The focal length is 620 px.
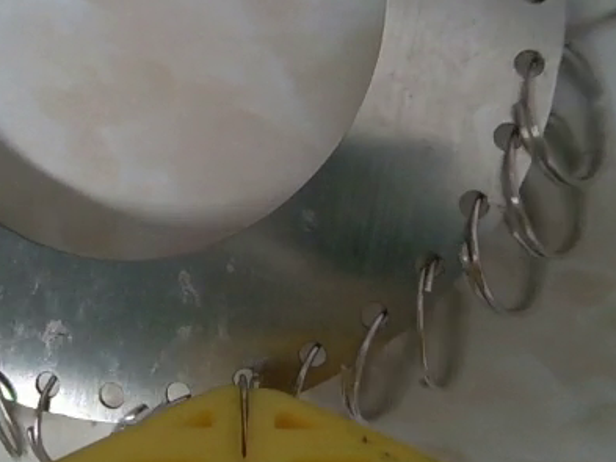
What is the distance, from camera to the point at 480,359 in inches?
4.56

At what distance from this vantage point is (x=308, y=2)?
0.107 metres

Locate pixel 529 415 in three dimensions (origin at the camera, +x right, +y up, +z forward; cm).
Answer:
(3.9, -3.3, 11.7)

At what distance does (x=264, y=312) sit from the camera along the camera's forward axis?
0.360 feet

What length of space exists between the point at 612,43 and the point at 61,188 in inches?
3.98

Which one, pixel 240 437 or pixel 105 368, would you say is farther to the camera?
pixel 105 368

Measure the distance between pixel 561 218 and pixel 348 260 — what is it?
38 mm

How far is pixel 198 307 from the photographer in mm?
110

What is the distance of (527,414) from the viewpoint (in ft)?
0.384

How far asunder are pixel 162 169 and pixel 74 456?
0.057 metres

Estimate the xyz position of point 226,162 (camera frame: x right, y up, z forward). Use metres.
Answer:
(-0.015, 0.013, 0.112)

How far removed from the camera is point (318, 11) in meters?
0.108

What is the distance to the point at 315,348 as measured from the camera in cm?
11.0

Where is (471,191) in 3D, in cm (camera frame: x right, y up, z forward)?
(2.7, 0.7, 10.7)

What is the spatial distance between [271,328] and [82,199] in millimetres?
43

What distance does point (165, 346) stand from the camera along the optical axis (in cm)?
11.1

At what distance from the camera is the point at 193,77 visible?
0.361ft

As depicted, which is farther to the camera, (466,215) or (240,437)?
(466,215)

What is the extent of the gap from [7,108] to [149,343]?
5.3 centimetres

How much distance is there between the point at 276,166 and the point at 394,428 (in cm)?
5.3

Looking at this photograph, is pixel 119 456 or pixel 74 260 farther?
pixel 74 260
